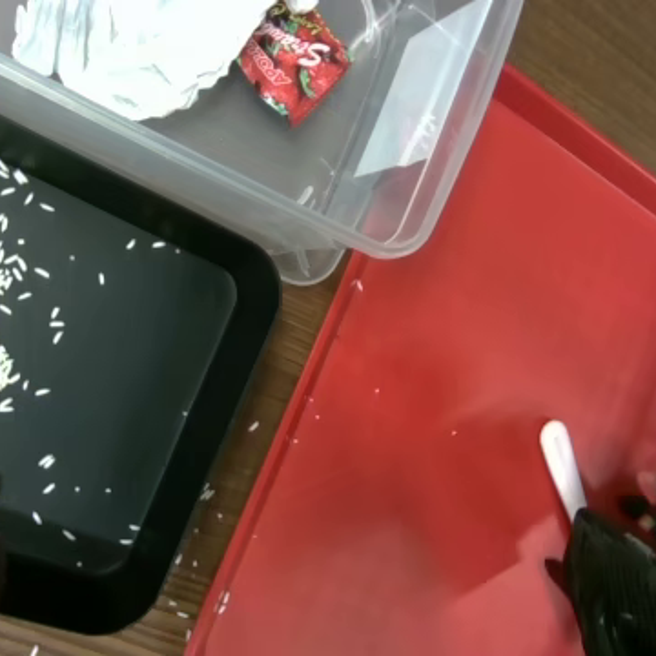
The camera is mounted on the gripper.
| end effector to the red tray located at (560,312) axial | 11 in |
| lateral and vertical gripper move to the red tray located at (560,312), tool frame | right 7 in, down 3 in |
